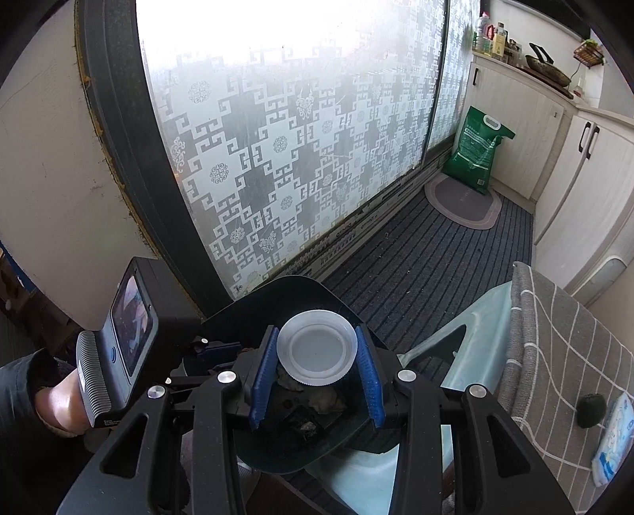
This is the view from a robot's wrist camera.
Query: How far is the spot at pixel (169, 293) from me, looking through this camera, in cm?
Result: Looks like 13.1 centimeters.
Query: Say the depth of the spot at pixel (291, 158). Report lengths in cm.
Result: 38.0 centimeters, roughly.
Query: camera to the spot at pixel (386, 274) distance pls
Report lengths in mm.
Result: It's 712 millimeters away.
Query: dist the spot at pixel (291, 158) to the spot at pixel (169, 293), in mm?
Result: Straight line: 324 millimeters.
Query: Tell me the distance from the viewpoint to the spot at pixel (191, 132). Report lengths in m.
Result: Close to 0.226 meters.
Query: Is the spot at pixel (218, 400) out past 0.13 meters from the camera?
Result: no
